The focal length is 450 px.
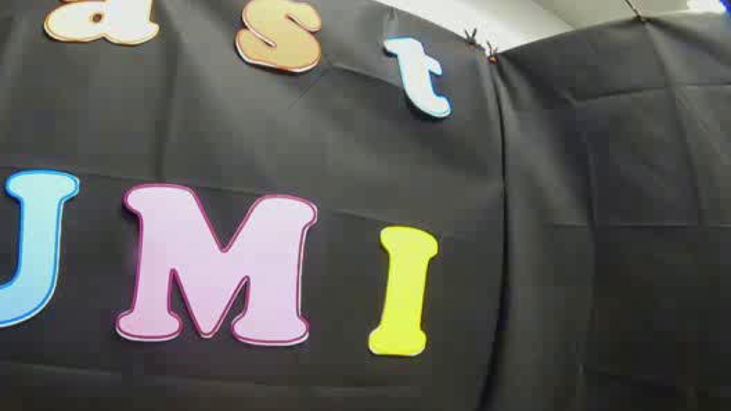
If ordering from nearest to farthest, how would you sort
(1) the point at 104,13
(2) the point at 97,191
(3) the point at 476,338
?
1. (2) the point at 97,191
2. (1) the point at 104,13
3. (3) the point at 476,338

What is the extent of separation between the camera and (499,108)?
1456 millimetres

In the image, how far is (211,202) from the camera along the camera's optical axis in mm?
804

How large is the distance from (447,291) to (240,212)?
1.789ft

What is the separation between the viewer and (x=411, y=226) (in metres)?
1.069

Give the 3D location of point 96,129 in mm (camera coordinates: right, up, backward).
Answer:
(-467, 185, -722)

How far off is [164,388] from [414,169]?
0.811m

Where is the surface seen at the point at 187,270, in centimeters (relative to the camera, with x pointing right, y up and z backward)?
(-30.8, -12.7, -73.8)

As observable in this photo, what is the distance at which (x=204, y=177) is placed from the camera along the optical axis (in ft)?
2.669

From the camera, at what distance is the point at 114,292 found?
0.657m

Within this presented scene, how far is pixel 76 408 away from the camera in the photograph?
558 millimetres

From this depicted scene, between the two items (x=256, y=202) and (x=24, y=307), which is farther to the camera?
(x=256, y=202)

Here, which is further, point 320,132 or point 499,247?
point 499,247

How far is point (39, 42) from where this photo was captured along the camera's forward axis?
2.306ft

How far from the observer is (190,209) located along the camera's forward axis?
77.3 centimetres

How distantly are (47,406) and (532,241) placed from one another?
128.2cm

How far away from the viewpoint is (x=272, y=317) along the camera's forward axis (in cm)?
80.2

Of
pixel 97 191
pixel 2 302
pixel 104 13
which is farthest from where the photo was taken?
pixel 104 13

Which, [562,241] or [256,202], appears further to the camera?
[562,241]

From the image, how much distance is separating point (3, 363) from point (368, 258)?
75.2cm

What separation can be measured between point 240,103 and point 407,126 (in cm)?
45.2

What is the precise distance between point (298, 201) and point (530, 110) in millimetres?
1024

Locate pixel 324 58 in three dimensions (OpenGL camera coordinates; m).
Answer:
(-0.067, 0.426, -1.107)
